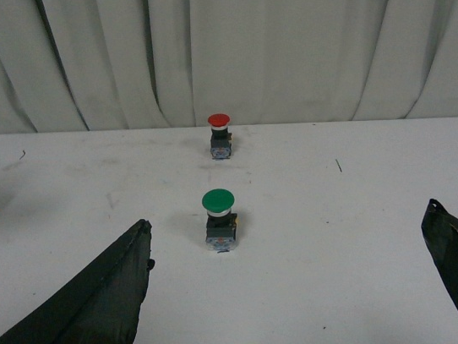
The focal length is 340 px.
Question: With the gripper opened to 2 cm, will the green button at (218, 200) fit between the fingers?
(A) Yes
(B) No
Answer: (B) No

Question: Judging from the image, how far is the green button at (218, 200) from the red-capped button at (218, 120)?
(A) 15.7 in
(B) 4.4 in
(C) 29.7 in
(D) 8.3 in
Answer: (D) 8.3 in

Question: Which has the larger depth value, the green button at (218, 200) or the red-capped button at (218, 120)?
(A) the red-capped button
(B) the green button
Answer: (A) the red-capped button

